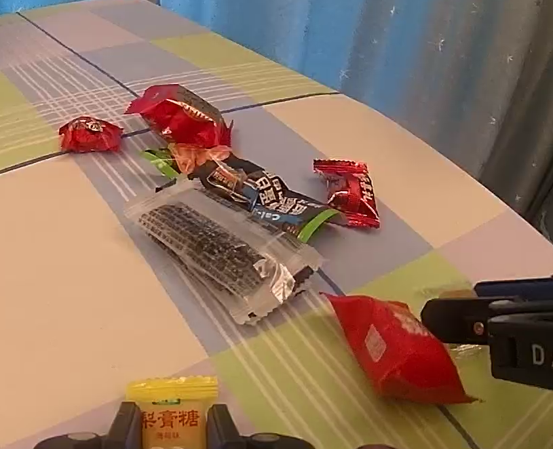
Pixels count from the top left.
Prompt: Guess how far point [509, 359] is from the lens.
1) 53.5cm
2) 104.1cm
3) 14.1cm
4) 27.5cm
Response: 3

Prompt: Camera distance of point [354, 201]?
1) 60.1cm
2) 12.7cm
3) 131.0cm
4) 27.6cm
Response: 4

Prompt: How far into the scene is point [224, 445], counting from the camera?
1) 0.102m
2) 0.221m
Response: 1

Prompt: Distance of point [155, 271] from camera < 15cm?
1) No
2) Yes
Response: 1

